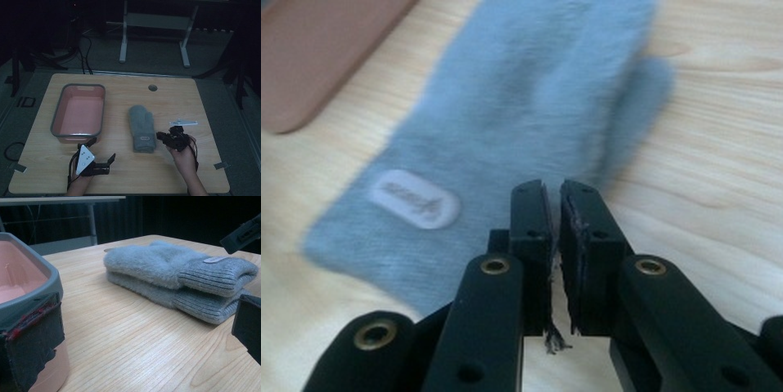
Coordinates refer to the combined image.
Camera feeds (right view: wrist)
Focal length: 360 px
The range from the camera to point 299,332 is 187 mm.
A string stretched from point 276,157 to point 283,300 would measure 113 mm.
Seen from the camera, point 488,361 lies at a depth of 50 mm.
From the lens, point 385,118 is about 248 mm away.
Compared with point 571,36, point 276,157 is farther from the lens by 97 mm.
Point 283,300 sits 199 mm from the camera.
